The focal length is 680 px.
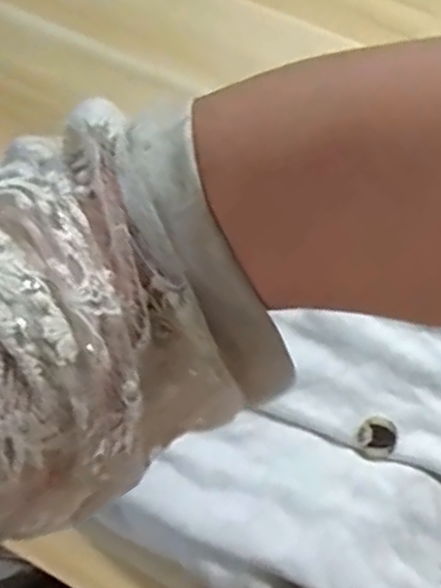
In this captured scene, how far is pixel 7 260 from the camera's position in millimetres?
172

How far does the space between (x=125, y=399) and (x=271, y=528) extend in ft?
0.90

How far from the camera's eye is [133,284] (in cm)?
17.8

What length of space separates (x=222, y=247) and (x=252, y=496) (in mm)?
294

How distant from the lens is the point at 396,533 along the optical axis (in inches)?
16.71

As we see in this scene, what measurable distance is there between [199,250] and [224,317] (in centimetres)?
2.3

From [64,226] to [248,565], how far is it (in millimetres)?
300

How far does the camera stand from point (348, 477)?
442 mm

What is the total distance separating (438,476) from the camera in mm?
440

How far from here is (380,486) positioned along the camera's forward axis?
0.44m

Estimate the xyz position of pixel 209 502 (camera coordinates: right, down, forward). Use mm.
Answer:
(-3, 126, 429)

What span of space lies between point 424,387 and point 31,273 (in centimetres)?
34.8

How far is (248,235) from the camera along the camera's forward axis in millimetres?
169

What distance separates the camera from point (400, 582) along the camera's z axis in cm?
40.8

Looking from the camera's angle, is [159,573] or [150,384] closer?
[150,384]

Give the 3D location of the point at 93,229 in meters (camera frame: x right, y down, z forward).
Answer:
(-0.031, -0.017, 0.183)

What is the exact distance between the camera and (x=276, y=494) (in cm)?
43.7

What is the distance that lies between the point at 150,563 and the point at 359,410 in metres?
0.17

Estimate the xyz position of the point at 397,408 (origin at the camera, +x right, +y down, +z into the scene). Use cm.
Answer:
(12.3, 7.9, 45.7)
